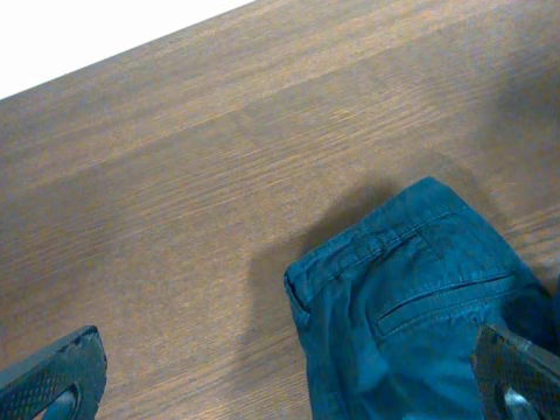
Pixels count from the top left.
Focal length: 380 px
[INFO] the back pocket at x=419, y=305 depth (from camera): 300 mm
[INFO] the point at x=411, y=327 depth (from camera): 297 mm
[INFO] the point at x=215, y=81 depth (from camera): 453 mm
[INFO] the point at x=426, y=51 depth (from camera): 425 mm
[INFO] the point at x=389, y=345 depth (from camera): 295 mm
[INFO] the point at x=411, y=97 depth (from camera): 408 mm
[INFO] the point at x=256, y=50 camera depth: 460 mm
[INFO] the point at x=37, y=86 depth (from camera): 490 mm
